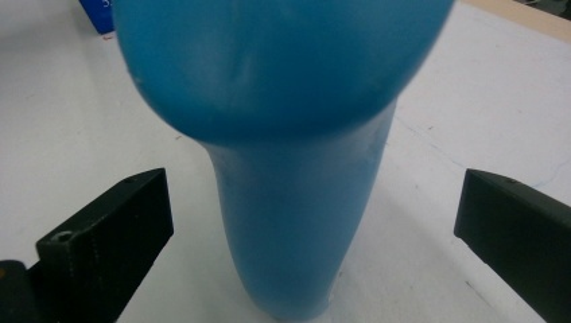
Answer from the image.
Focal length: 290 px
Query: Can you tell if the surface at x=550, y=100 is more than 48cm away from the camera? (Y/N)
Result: N.
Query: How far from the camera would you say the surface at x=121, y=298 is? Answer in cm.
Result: 6.9cm.
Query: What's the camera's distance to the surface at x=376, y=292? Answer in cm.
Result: 15.3cm.
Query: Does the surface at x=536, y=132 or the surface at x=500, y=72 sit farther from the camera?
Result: The surface at x=500, y=72.
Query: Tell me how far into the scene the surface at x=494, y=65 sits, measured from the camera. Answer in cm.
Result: 26.3cm.
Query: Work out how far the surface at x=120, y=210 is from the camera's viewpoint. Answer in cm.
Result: 7.0cm.
